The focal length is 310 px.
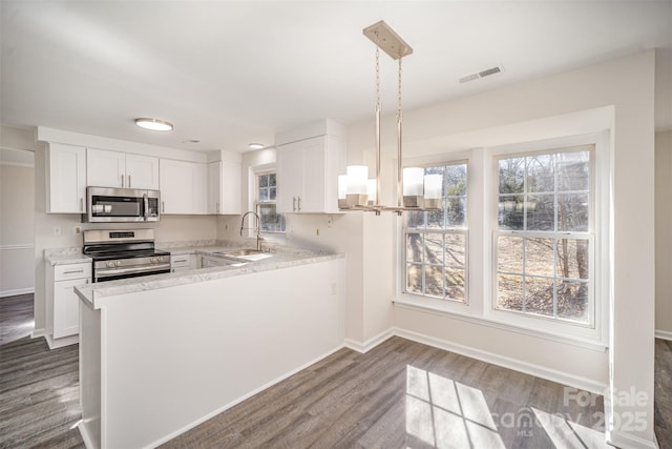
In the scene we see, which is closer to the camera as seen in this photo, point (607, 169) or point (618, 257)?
point (618, 257)

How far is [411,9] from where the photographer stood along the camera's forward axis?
1508 millimetres

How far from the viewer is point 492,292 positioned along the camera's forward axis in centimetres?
314

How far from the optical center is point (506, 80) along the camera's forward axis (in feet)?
7.45

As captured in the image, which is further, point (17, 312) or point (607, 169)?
point (17, 312)

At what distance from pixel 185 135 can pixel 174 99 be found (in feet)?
4.22

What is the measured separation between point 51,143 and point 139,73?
7.46 feet

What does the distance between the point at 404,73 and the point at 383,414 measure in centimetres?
245

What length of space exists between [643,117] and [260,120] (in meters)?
2.99

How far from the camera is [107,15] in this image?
1.54 metres

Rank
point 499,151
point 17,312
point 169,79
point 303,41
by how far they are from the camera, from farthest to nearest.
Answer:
point 17,312 > point 499,151 > point 169,79 > point 303,41

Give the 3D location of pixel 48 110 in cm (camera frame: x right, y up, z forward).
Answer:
(-271, 107, 288)

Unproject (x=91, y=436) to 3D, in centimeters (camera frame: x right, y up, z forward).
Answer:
(-151, -131, 189)

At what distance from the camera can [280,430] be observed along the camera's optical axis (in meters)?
2.05

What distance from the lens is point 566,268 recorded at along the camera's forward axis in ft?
9.05

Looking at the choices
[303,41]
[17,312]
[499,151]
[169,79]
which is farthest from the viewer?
[17,312]

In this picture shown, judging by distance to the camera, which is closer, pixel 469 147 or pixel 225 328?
pixel 225 328

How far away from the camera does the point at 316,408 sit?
2.28 meters

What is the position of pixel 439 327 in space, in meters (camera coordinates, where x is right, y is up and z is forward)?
(1.14, -1.13, 3.36)

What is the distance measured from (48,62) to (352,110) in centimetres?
223

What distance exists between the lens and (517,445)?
191cm

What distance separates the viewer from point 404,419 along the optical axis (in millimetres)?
2168

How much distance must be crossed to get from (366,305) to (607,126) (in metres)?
2.59
